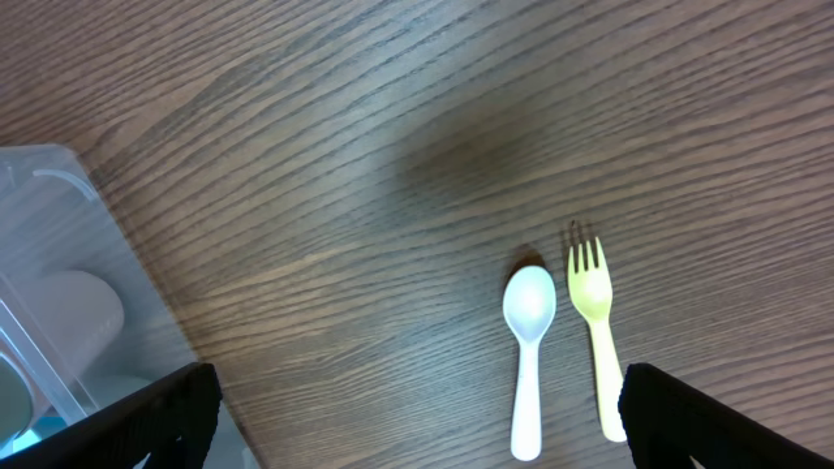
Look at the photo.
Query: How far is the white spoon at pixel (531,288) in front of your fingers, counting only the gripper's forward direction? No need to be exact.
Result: roughly 15 cm
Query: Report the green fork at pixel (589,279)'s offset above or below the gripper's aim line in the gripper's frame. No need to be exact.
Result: down: 6 cm
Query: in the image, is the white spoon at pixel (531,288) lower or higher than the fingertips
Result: higher
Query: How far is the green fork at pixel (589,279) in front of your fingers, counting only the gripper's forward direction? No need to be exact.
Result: roughly 15 cm
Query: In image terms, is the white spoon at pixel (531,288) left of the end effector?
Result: no
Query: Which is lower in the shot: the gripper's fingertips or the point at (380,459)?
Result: the point at (380,459)
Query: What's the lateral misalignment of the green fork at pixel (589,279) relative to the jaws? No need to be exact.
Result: right: 11 cm
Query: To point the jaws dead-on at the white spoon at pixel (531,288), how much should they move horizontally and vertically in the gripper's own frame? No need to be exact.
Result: right: 7 cm; down: 7 cm
